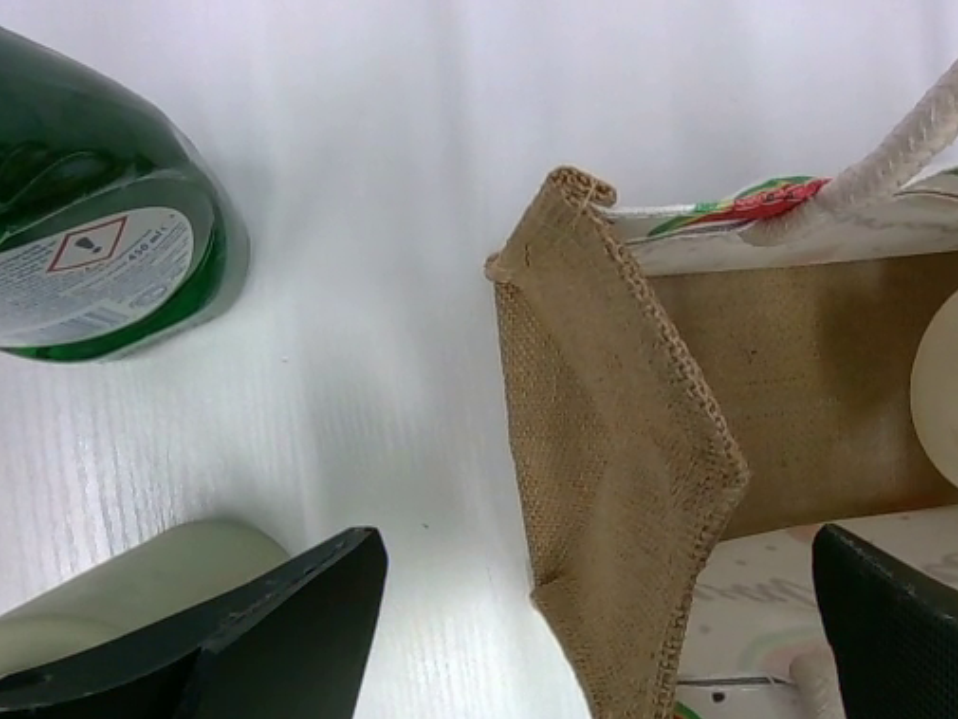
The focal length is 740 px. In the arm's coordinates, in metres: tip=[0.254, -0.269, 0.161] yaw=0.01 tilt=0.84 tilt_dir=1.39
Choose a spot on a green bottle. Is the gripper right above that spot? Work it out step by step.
Green bottle: at (82, 222)
Where the gripper would land: (519, 484)
Gap right in the image ≈ -0.102 m
Gap up in the image ≈ 0.066 m
Image right, in the arm's axes = (cos(yaw), sin(yaw)) = (cos(0.01), sin(0.01)) = (1.000, 0.010)
Image up, in the arm's axes = (-sin(yaw), cos(yaw)) = (-0.010, 1.000)
Move = gap right × image right + gap up × image up = -0.102 × (1.000, 0.010) + 0.066 × (-0.010, 1.000) = (-0.103, 0.065) m
Goal = tip + move = (0.254, -0.269) + (-0.103, 0.065) = (0.151, -0.204) m
Length of the move = √((-0.103)² + 0.065²) = 0.122 m
Lined up (within 0.02 m)? 0.122 ≥ 0.02, so no
